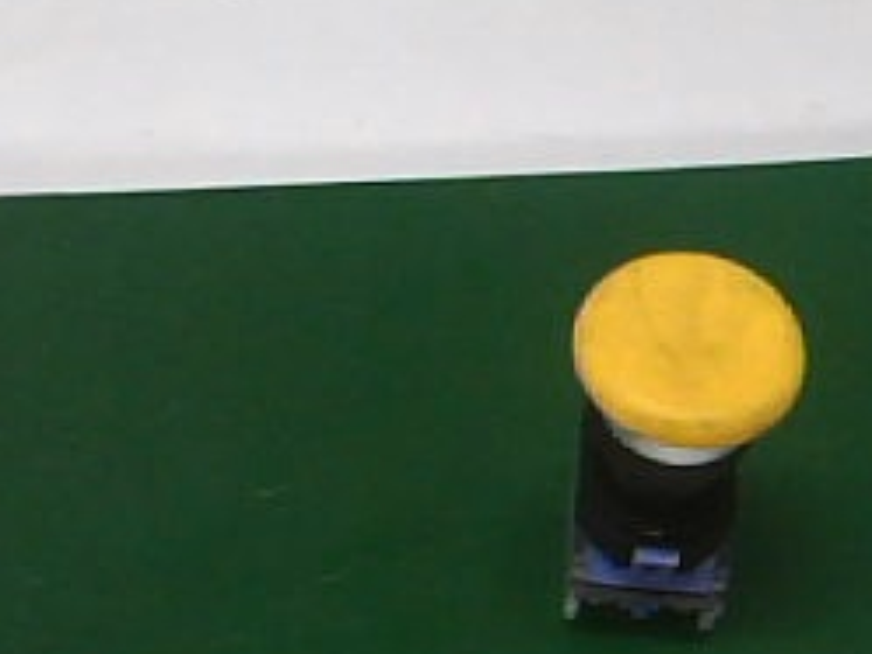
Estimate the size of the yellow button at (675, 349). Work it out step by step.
Physical size ≈ 3.7 cm
Endpoints: (576, 349), (803, 349)
Size in the image = 803 - 576 = 227 px
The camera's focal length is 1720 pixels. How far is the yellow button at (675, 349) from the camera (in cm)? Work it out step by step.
Distance from the camera = focal length * physical size / size in the image = 1720 * 3.7 / 227 = 28.0 cm
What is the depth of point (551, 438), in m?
0.359
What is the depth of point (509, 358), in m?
0.370
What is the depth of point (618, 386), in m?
0.278
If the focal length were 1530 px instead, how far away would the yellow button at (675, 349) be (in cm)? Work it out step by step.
Distance from the camera = focal length * physical size / size in the image = 1530 * 3.7 / 227 = 24.9 cm
